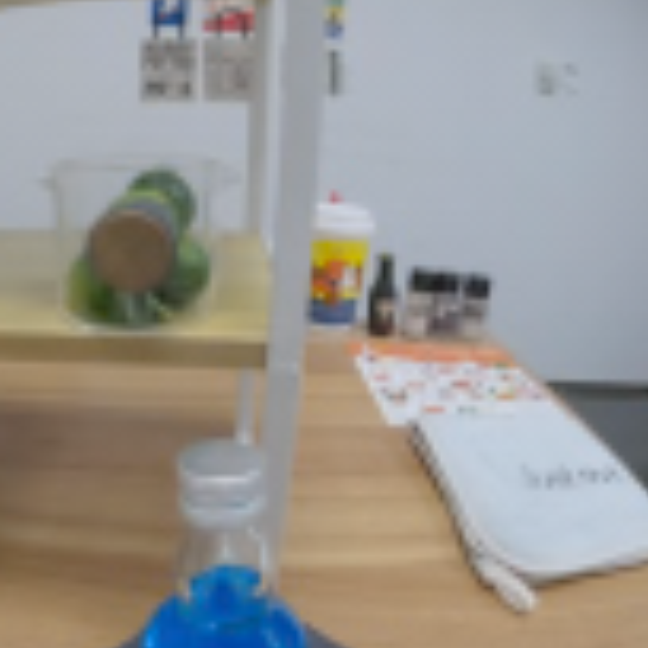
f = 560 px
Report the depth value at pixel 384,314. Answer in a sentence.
The z-distance from the camera to pixel 384,314 is 66.8 centimeters.
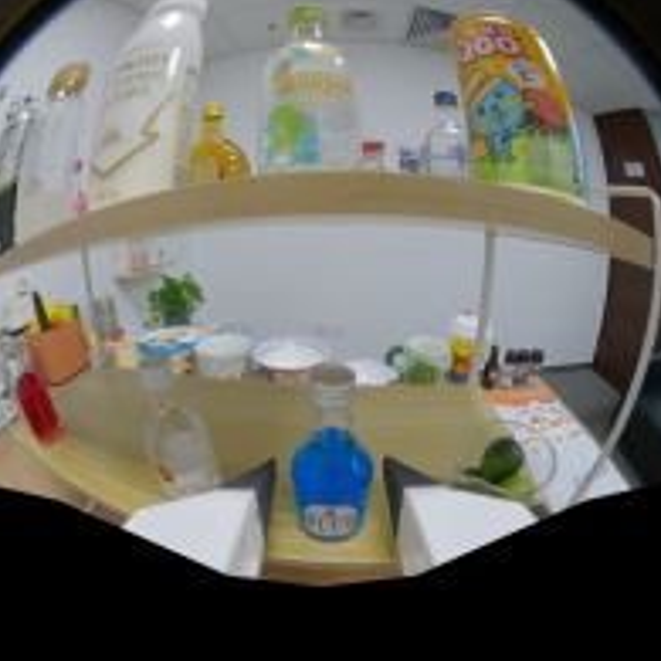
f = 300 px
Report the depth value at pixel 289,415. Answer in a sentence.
The z-distance from the camera to pixel 289,415 is 25.2 centimeters.
